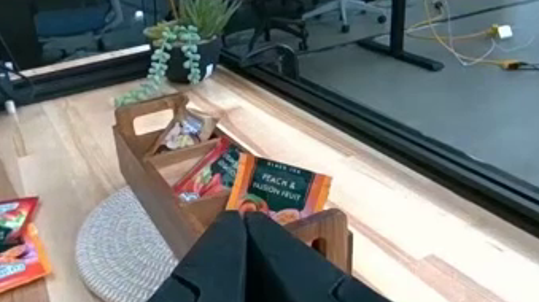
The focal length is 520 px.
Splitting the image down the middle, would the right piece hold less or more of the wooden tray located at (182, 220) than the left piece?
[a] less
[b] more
[a] less
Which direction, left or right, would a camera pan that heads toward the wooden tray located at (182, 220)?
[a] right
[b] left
[b] left
